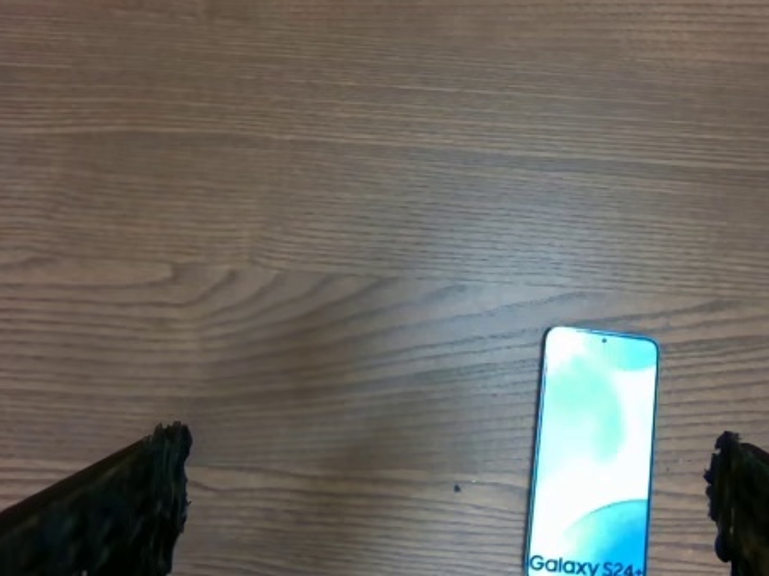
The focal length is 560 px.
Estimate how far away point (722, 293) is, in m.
0.38
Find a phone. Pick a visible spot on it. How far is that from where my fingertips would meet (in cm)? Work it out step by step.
Where the fingertips would meet: at (449, 467), depth: about 9.5 cm
Phone: at (587, 539), depth: about 33.7 cm
Ahead = object depth - fingertip depth = 33.7 - 9.5 = 24.2 cm
Right of the fingertips: about 8.2 cm
Down from the fingertips: about 13.0 cm
Distance = sqrt(ahead^2 + right^2 + down^2) = sqrt(24.2^2 + 8.2^2 + 13.0^2) = 28.7 cm
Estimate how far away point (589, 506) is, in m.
0.34
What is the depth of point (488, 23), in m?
0.39
